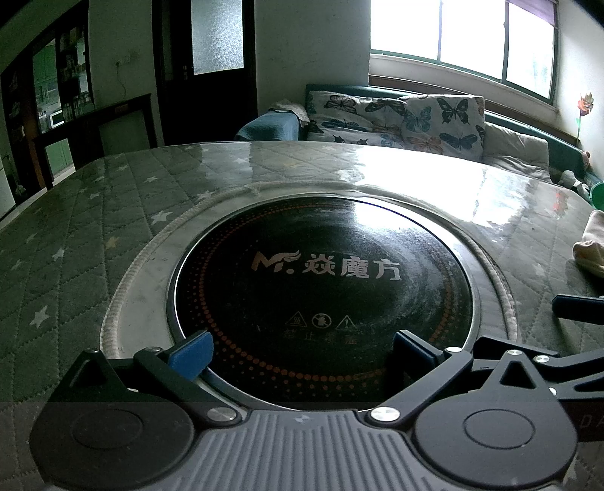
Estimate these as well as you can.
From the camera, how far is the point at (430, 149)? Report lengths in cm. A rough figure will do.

146 centimetres

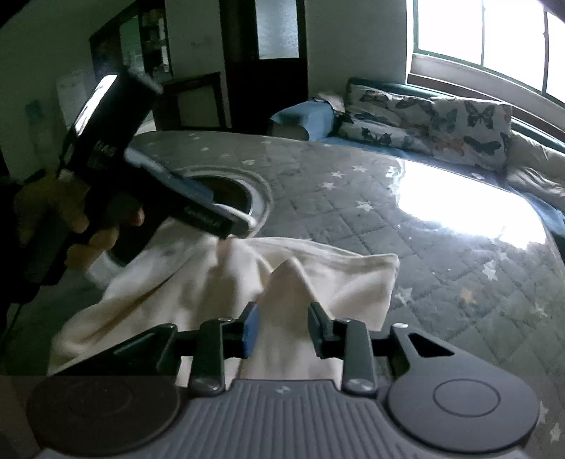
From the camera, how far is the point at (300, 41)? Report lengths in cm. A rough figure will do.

164 centimetres

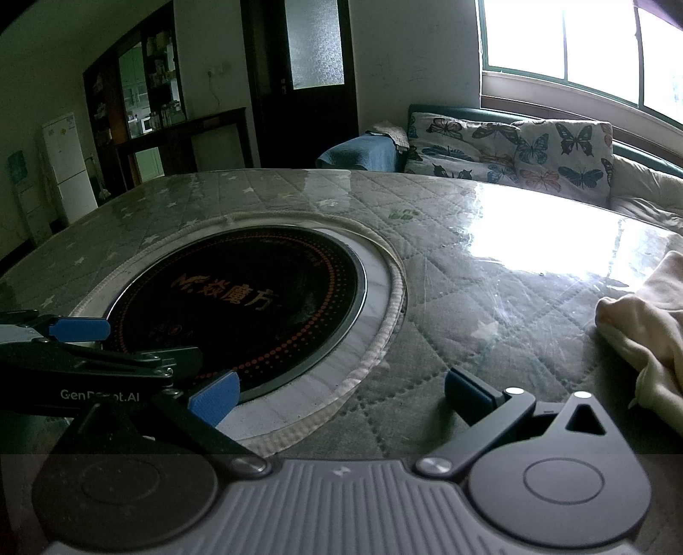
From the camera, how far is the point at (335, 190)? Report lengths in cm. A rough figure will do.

41 centimetres

